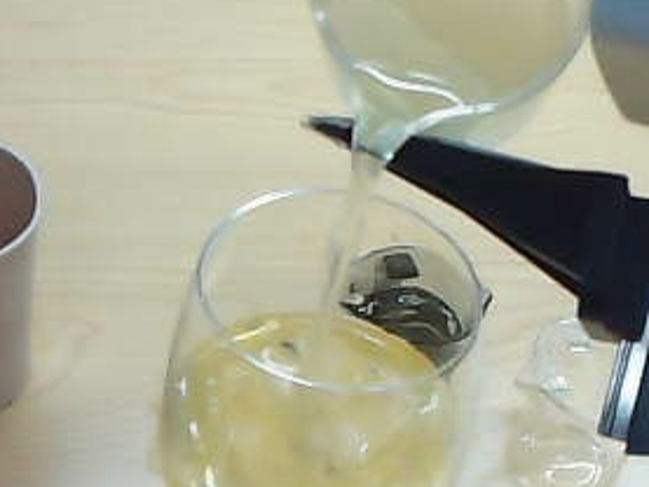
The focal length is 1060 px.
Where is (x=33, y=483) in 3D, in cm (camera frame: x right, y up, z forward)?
(-11.0, -9.3, 42.5)

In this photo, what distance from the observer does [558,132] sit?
650mm

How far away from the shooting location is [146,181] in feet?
1.854

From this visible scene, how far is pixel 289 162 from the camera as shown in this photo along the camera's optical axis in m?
0.592

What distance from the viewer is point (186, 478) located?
25.2 centimetres

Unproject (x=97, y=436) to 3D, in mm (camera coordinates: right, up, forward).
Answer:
(-91, -79, 444)

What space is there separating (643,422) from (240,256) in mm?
99

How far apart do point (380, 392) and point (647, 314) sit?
0.065 m

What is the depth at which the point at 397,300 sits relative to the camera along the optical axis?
0.276m

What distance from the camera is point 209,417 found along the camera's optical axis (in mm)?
244

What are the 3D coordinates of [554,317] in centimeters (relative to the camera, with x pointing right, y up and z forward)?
(11.6, -3.7, 52.7)

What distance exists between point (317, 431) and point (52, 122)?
39.0 cm

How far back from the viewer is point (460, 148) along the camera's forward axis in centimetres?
22.9

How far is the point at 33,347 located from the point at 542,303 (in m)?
0.241

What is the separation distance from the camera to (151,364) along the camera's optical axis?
475 mm

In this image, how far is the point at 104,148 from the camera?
0.581 metres

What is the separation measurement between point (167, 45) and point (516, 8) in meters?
0.465
